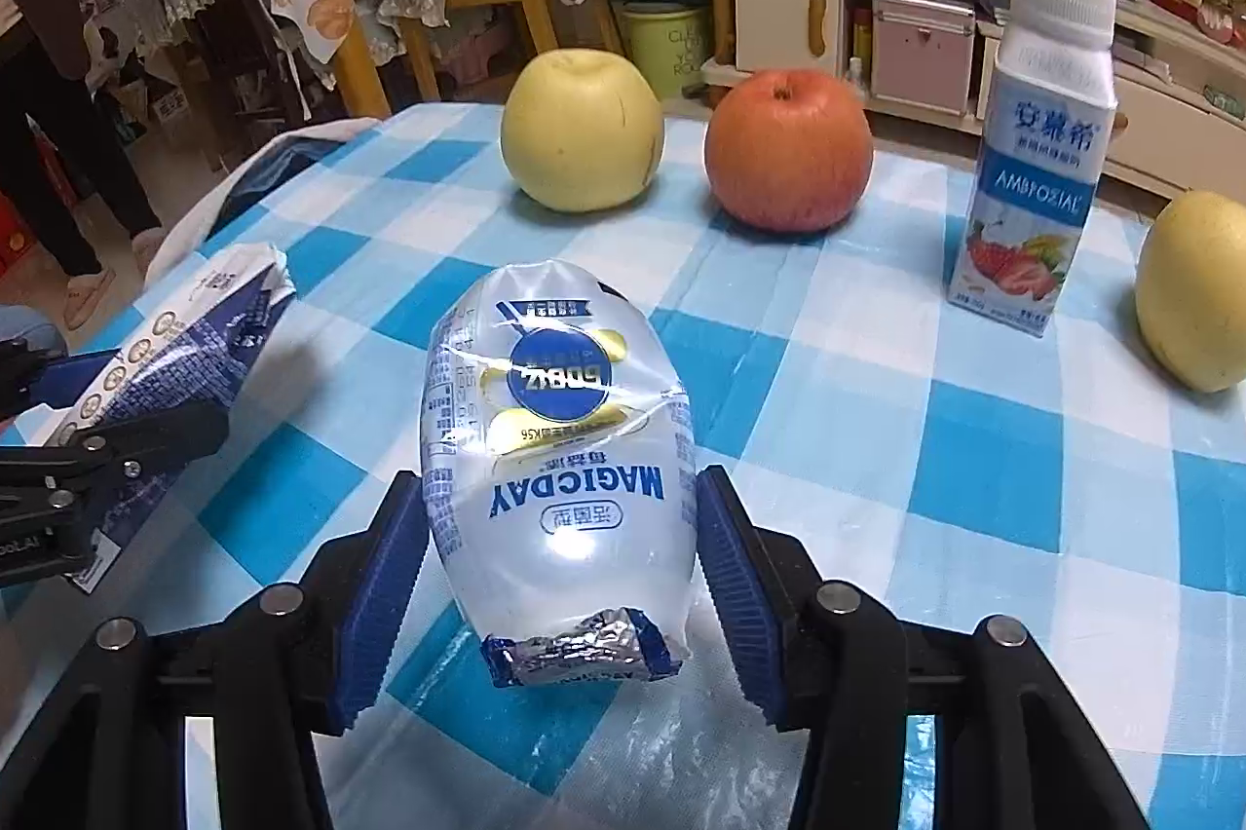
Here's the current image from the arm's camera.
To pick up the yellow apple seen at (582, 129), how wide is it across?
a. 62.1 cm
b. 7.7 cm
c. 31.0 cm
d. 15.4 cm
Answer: b.
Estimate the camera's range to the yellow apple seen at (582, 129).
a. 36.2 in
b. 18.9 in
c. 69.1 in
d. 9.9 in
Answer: d.
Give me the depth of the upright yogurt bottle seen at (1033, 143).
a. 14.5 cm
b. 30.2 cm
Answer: a.
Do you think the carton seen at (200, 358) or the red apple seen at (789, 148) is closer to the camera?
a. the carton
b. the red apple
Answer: a.
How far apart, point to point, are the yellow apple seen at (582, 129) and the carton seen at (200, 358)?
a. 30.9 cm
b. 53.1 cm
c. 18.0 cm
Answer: c.
